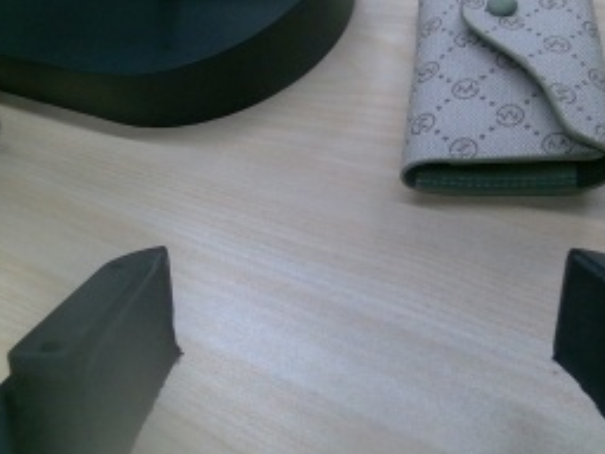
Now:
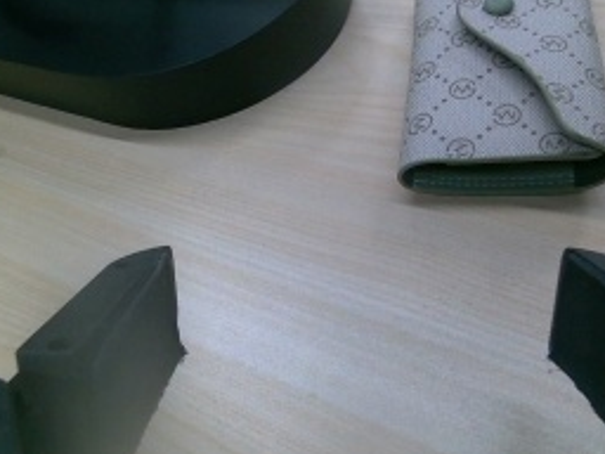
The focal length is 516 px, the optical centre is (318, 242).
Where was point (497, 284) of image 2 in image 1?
[499, 284]
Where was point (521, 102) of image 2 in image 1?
[523, 103]
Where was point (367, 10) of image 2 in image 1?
[371, 10]
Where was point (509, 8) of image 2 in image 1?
[512, 8]
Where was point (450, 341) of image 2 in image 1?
[451, 340]
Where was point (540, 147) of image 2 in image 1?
[542, 148]
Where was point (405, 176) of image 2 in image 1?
[407, 175]
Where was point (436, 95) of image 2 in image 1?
[439, 95]
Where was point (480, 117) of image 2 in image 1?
[483, 117]
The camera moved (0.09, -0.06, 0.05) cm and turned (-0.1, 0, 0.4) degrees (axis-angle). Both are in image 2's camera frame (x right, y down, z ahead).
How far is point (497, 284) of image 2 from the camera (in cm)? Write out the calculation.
In image 1: (499, 284)
Lens distortion: small
With the camera's turn undone = (499, 284) rotated by (0.1, 0, -0.4) degrees = (499, 282)
Parallax in x = 499 − 497 = 2 px, too small to triangulate
Depth by eye ≈ 15.3 cm
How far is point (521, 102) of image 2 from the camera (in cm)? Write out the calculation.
In image 1: (523, 103)
Lens distortion: small
With the camera's turn undone = (523, 103) rotated by (0.1, 0, -0.4) degrees = (522, 101)
Parallax in x = 522 − 521 = 1 px, too small to triangulate
Depth by eye ≈ 16.0 cm
